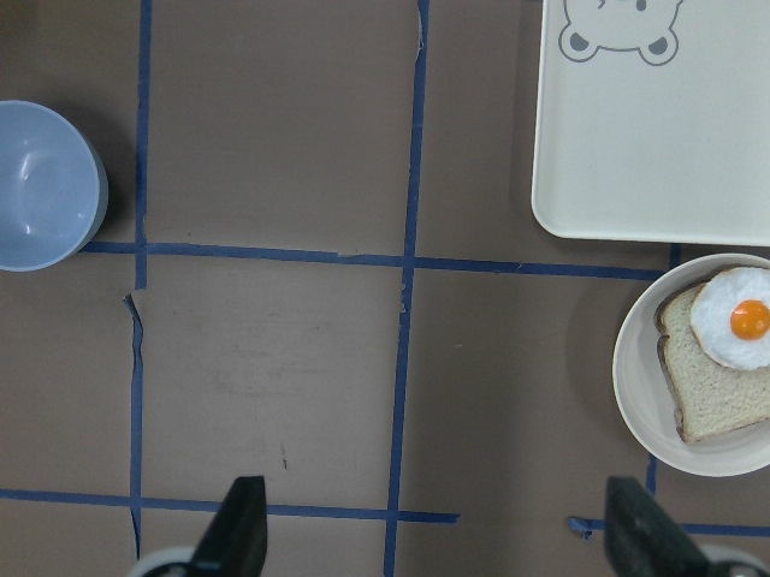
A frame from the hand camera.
the plate at 645,402 ahead of fingertips along the tool axis (centimeters)	34.2
the bread offset from fingertips along pointing direction (centimeters)	33.0
fingertip-to-plate at 645,402 lateral offset (centimeters)	right 21.9
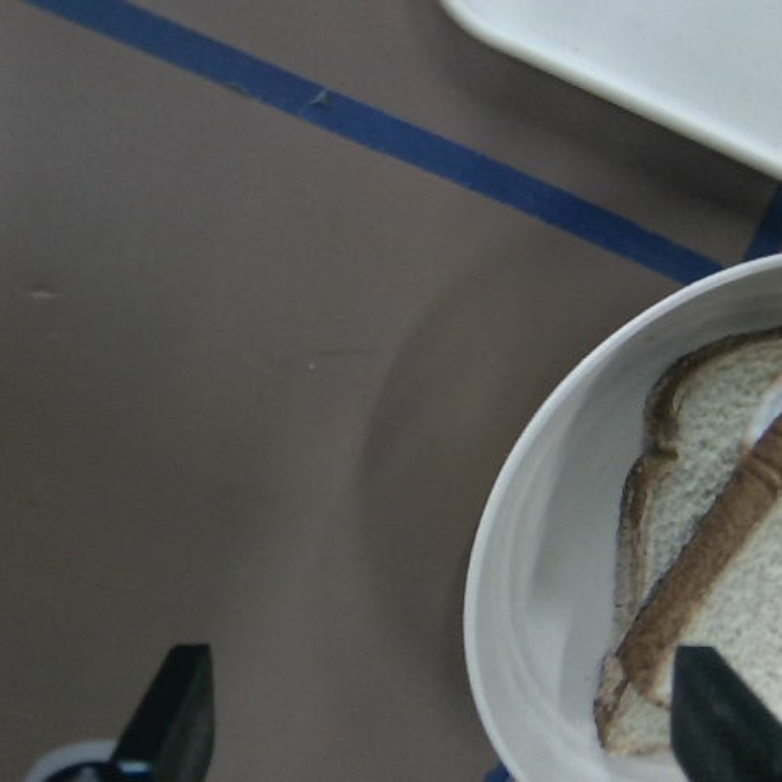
the bread at 781,582 ahead of fingertips along the tool axis (centimeters)	5.6
fingertip-to-bread at 781,582 lateral offset (centimeters)	right 10.3
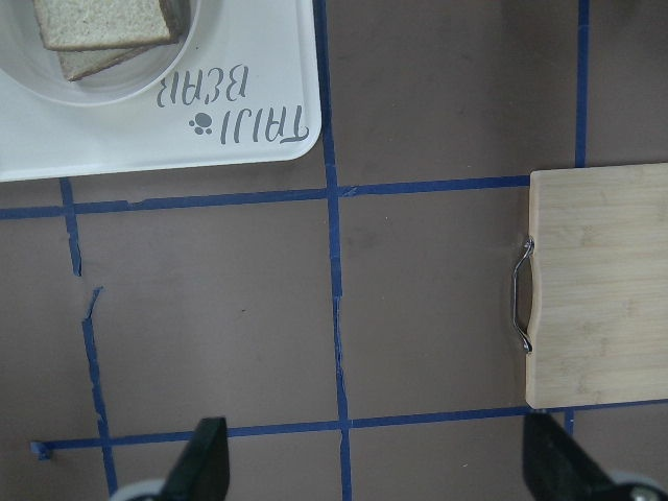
the plate at 33,65 ahead of fingertips along the tool axis (centimeters)	28.7
fingertip-to-plate at 33,65 lateral offset (centimeters)	left 27.9
